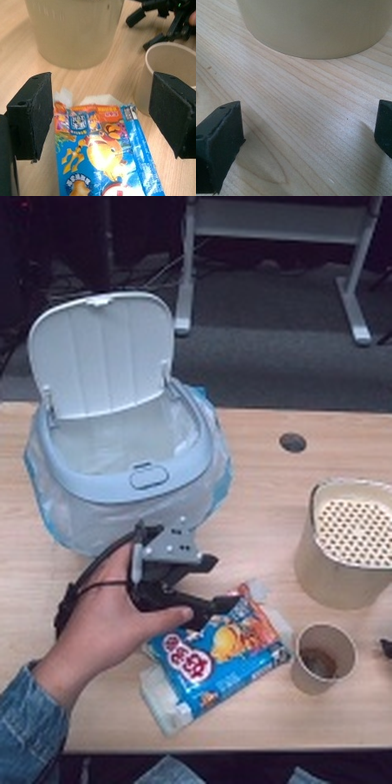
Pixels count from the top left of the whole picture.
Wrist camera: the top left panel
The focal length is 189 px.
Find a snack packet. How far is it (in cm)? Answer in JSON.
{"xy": [102, 153], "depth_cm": 21.0}
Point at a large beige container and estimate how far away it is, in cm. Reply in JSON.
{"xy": [74, 27], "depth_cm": 23.9}
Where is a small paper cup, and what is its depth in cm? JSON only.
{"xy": [176, 68], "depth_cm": 25.6}
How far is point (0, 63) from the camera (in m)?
0.302
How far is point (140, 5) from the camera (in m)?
0.454
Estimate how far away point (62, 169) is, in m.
0.189
